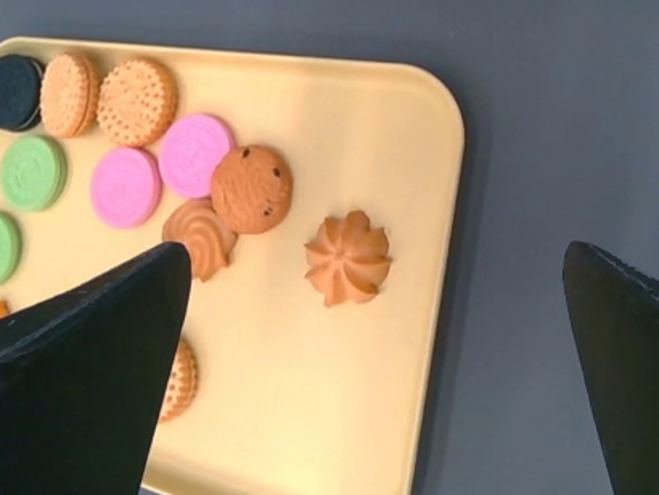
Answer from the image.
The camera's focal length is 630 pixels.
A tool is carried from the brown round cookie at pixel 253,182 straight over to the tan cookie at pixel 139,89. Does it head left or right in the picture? left
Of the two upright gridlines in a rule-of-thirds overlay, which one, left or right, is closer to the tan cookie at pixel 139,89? left
